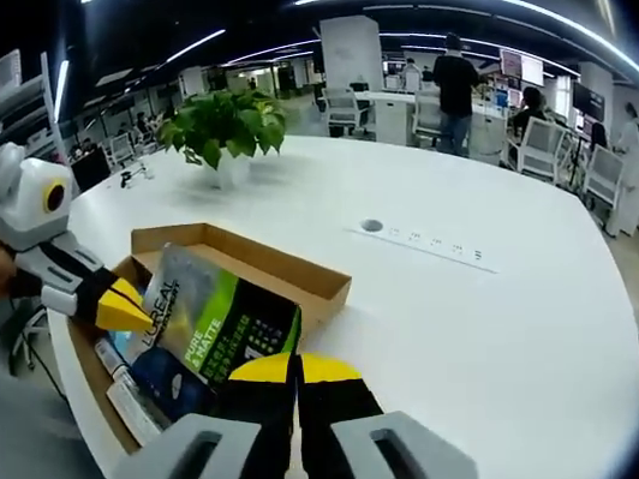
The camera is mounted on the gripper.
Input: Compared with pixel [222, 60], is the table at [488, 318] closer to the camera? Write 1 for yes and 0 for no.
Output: 1
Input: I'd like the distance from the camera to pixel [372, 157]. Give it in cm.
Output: 81
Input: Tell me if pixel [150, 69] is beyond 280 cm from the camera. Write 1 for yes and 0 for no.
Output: 1
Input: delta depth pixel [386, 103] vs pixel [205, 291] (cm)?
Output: 249
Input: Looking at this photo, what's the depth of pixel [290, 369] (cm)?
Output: 9
